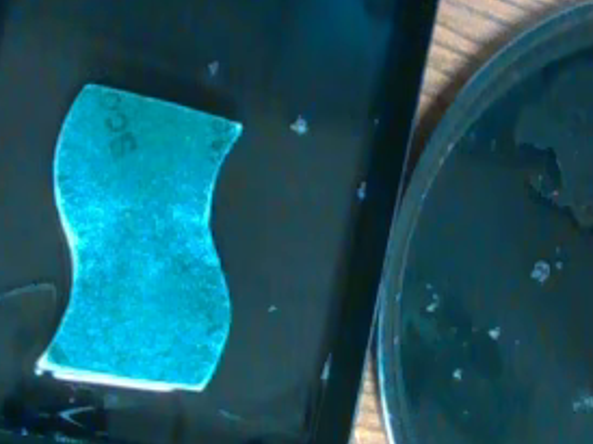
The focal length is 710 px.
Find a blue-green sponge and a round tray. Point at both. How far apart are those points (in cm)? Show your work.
Blue-green sponge: pixel (146, 237), depth ≈ 30.2 cm
Round tray: pixel (585, 295), depth ≈ 36.7 cm
Gap in the image plane ≈ 21.8 cm
Depth gap = 36.7 − 30.2 = 6.5 cm
Total distance = √(gap in the image plane² + depth gap²) = √(21.8² + 6.5²) = 22.7 cm
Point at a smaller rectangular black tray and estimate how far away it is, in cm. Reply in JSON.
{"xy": [314, 185], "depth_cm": 33.1}
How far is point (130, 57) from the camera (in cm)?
31.0
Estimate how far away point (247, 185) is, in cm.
32.2
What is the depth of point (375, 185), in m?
0.331
